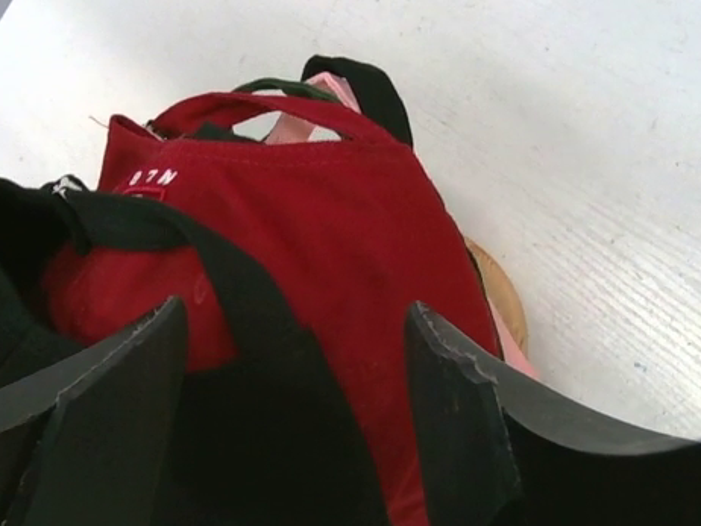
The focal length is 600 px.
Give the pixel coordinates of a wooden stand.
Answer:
(502,294)

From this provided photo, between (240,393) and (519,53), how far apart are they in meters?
0.32

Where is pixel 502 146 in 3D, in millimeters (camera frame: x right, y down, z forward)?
(97, -75, 382)

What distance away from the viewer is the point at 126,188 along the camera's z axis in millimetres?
191

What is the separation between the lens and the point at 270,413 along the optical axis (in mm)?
157

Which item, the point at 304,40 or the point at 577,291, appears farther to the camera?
the point at 304,40

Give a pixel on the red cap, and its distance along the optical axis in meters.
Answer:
[334, 225], 0.170 meters

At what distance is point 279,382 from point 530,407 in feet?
0.28

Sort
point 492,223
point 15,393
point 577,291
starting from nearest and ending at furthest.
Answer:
point 15,393 → point 577,291 → point 492,223

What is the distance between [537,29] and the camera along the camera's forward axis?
0.38 meters

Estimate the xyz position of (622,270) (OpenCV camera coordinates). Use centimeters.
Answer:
(15.5, 0.4, 34.6)

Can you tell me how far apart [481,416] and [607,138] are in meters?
0.32

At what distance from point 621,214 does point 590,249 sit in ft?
0.09

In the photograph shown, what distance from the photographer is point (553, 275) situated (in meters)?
0.36

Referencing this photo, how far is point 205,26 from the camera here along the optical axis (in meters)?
0.50

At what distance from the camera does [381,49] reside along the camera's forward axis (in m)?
0.43

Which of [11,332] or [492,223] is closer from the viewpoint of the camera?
[11,332]

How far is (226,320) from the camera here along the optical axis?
15.6cm

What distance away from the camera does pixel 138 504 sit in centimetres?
11.0
